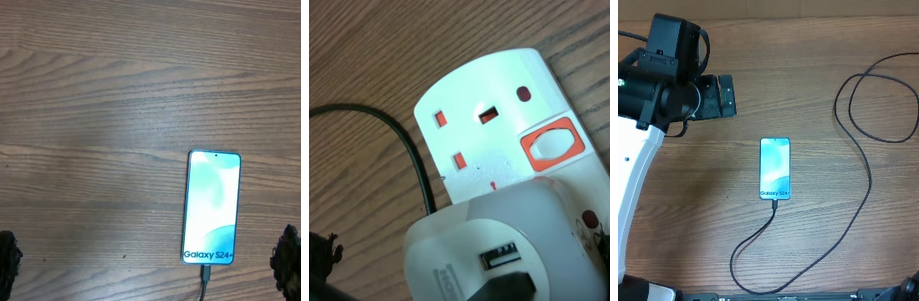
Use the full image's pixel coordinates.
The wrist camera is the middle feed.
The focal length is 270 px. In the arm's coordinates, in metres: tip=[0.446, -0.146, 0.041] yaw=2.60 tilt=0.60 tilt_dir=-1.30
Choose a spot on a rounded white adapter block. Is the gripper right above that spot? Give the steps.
Rounded white adapter block: at (491, 238)
Where the gripper would land: (463, 248)
Error right in the image ≈ 0.012 m
Error up in the image ≈ 0.009 m
Image right, in the arm's axes = (cos(yaw), sin(yaw)) = (cos(2.60), sin(2.60)) = (-0.857, 0.516)
Image up, in the arm's axes = (-sin(yaw), cos(yaw)) = (-0.516, -0.857)
Move = error right × image right + error up × image up = 0.012 × (-0.857, 0.516) + 0.009 × (-0.516, -0.857) = (-0.015, -0.002) m
New position = tip + move = (0.446, -0.146) + (-0.015, -0.002) = (0.431, -0.148) m
Distance to move = √((-0.015)² + (-0.002)²) = 0.015 m
Lined up (within 0.02 m)? 0.015 < 0.02, so yes
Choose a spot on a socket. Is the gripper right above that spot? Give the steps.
Socket: at (487, 137)
Where the gripper would land: (463, 248)
Error right in the image ≈ -0.003 m
Error up in the image ≈ 0.039 m
Image right, in the arm's axes = (cos(yaw), sin(yaw)) = (cos(2.60), sin(2.60)) = (-0.857, 0.516)
Image up, in the arm's axes = (-sin(yaw), cos(yaw)) = (-0.516, -0.857)
Move = error right × image right + error up × image up = -0.003 × (-0.857, 0.516) + 0.039 × (-0.516, -0.857) = (-0.018, -0.035) m
New position = tip + move = (0.446, -0.146) + (-0.018, -0.035) = (0.428, -0.181) m
Distance to move = √((-0.018)² + (-0.035)²) = 0.039 m
Lined up (within 0.02 m)? 0.039 ≥ 0.02, so no
